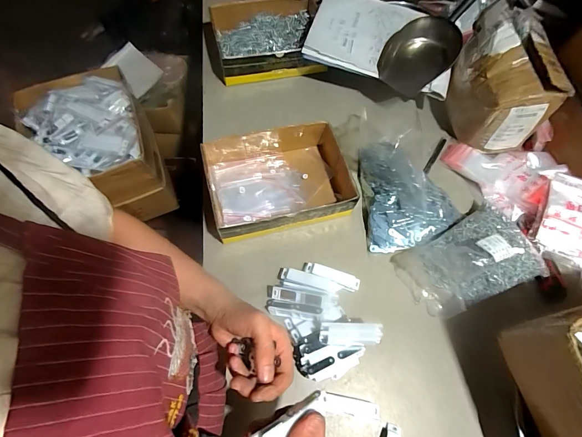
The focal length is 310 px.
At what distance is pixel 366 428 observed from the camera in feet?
1.531

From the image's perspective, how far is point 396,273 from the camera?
0.567 m

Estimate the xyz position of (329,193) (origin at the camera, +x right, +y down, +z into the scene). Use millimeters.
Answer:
(75, -48, 613)

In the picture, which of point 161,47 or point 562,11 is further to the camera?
point 161,47

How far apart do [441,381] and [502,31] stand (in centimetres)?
61.2

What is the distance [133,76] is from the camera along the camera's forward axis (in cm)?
104.0

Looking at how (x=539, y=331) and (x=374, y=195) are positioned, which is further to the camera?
(x=374, y=195)

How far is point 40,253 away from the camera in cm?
22.2

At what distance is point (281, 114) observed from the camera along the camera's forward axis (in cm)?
71.6

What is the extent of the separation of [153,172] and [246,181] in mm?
255

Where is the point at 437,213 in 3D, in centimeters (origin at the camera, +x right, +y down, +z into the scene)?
(27.5, -0.9, 59.3)

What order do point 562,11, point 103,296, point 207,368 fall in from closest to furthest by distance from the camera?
point 103,296, point 207,368, point 562,11

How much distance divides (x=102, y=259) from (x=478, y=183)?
0.662m

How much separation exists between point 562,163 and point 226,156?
2.228 ft

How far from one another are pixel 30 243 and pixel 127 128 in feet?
1.938

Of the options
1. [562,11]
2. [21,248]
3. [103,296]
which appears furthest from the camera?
[562,11]

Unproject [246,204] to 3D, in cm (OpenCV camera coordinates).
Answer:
(-8.3, -2.5, 58.2)

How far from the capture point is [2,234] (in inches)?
8.15

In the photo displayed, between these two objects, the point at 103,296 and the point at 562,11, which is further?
the point at 562,11

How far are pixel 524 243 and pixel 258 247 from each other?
1.512 ft

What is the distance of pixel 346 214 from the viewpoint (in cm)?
59.1

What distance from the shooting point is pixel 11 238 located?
210mm

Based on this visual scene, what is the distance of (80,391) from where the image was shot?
0.202 meters
